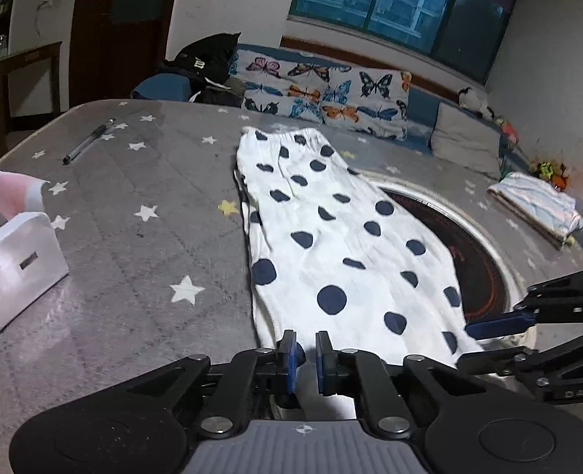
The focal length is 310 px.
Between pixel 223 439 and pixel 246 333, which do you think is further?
pixel 246 333

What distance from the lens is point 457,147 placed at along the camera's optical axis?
6.179 ft

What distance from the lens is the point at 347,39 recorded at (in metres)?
2.154

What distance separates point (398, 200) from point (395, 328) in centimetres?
23.5

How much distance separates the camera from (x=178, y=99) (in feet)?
3.919

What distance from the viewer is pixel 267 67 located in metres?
1.662

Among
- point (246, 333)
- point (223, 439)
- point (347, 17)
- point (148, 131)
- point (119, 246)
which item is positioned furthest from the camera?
point (347, 17)

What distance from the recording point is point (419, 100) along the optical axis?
73.50 inches

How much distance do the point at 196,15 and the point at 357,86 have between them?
1.201m

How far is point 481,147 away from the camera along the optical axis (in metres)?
1.895

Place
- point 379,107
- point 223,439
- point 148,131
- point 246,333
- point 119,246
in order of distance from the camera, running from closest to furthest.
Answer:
1. point 223,439
2. point 246,333
3. point 119,246
4. point 148,131
5. point 379,107

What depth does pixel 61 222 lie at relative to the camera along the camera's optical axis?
0.219 metres

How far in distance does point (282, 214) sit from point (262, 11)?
6.672 feet

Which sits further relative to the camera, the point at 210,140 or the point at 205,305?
the point at 210,140

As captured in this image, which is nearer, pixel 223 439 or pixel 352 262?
pixel 223 439

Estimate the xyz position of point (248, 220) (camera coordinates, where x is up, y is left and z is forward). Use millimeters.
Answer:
(15, 38, 269)

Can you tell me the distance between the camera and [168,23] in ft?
5.231

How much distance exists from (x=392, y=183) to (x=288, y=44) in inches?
79.73

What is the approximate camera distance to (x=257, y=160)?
340 millimetres

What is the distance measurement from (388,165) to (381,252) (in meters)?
0.265

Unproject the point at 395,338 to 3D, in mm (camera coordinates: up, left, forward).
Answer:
(-67, -69, 186)

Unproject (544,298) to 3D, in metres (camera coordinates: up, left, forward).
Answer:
(-0.043, -0.194, 0.170)

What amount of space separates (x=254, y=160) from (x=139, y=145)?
16.3 cm
